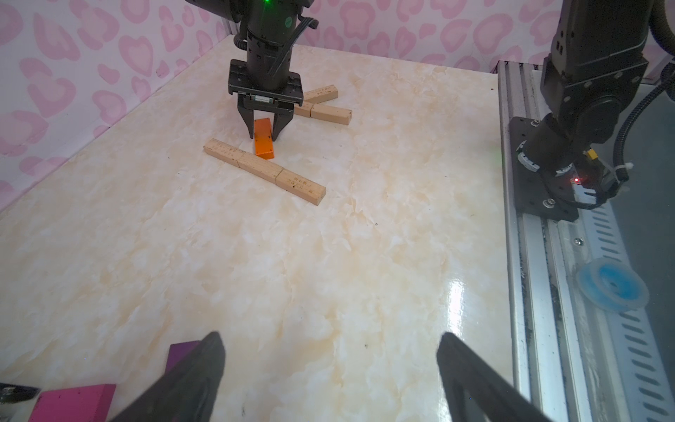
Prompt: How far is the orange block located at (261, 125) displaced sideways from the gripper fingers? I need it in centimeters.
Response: About 12.4 cm left, I think.

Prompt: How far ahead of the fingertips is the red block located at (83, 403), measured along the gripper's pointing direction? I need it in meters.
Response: Approx. 0.056 m.

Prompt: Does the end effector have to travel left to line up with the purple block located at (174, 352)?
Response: Yes

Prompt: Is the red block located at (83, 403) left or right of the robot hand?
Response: My answer: left.

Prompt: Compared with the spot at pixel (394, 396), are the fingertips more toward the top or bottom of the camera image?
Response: The fingertips are closer to the top edge than the spot at pixel (394, 396).

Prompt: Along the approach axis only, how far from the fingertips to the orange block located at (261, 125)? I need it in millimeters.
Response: Approx. 385 mm.

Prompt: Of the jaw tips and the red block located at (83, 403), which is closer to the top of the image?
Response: The jaw tips are nearer the top of the image than the red block located at (83, 403).

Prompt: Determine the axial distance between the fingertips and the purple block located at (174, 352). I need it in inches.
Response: Around 3.5 in to go.

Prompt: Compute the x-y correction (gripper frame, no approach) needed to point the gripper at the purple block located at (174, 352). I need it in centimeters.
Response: It's 15.6 cm left and 14.0 cm down.

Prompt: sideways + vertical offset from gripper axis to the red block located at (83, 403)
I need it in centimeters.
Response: Shift 22.8 cm left and 16.0 cm down.

